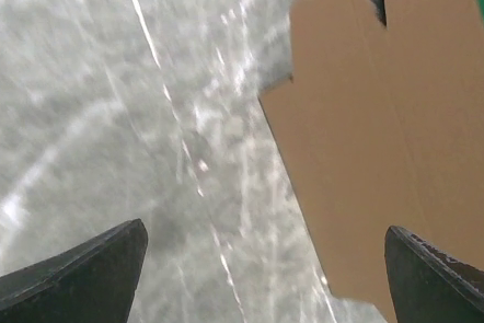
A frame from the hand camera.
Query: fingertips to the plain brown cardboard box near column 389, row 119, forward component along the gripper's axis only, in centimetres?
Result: 10.6 centimetres.
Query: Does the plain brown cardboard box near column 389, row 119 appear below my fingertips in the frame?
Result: Nope.
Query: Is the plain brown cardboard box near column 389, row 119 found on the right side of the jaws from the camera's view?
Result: Yep.
